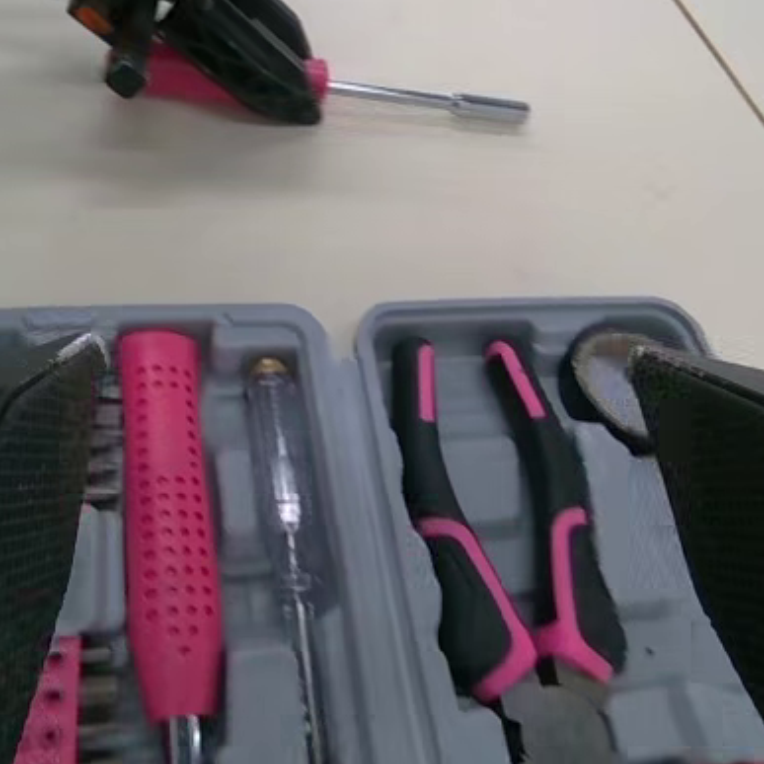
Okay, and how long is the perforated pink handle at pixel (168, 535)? about 9.9cm
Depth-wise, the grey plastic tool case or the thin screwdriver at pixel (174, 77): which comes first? the grey plastic tool case
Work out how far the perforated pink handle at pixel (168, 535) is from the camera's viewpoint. about 18.9cm
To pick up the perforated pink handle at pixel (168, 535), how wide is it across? about 2.1cm
